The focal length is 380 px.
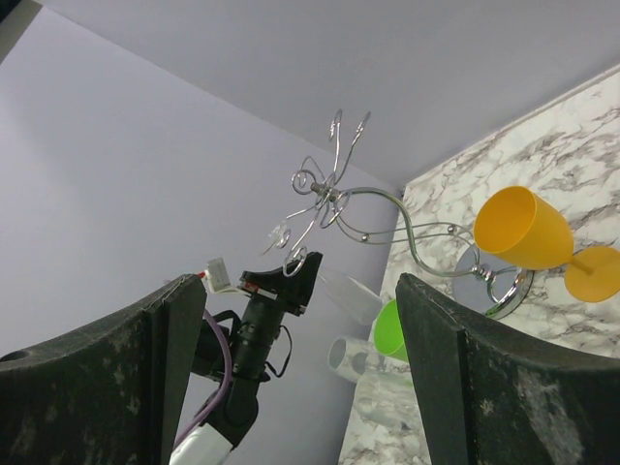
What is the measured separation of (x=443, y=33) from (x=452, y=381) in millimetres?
661

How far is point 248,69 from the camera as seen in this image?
812mm

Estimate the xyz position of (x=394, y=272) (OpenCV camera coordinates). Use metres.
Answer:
(0.191, 0.087, 0.888)

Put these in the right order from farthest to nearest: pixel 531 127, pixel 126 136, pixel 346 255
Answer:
pixel 346 255, pixel 126 136, pixel 531 127

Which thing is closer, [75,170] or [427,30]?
[427,30]

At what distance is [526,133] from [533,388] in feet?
2.479

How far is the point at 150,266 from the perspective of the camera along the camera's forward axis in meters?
0.770

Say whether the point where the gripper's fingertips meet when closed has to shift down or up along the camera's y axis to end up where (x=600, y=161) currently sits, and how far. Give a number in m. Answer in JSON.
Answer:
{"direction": "up", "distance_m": 0.124}

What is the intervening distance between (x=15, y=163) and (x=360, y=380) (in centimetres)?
74.7

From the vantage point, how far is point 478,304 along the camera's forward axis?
1.961 feet

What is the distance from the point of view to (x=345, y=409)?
861mm

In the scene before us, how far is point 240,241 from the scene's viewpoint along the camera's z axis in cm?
85.9

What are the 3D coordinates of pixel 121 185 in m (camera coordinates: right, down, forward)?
(-0.399, -0.104, 0.786)

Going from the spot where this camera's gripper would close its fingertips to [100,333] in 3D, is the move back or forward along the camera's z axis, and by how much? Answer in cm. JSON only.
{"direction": "back", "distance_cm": 6.1}

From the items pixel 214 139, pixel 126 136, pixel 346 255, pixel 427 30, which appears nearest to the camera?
pixel 427 30

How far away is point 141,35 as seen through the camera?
2.643 ft

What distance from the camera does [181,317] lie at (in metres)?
0.124

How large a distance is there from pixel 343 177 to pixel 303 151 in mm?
127

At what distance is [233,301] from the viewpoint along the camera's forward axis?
2.685ft

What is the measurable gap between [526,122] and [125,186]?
80.2 cm

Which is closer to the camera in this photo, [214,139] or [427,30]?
[427,30]

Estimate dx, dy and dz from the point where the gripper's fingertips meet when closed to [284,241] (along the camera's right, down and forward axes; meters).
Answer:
(-0.037, -0.010, 0.426)

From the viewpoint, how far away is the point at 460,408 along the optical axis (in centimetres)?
8.5

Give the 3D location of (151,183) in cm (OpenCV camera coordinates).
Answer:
(-34.6, -11.1, 81.1)

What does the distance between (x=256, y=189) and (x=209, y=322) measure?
46.6cm

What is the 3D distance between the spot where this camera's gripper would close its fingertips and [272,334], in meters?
0.410

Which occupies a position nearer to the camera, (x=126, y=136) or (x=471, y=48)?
(x=471, y=48)
